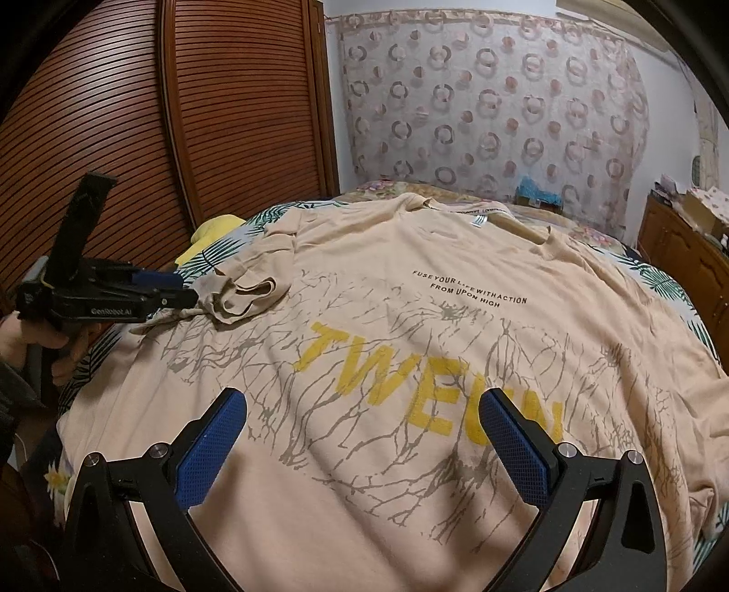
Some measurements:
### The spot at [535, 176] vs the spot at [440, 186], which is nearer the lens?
spot at [535, 176]

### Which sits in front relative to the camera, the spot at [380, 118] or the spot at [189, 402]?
spot at [189, 402]

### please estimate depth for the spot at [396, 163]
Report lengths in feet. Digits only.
6

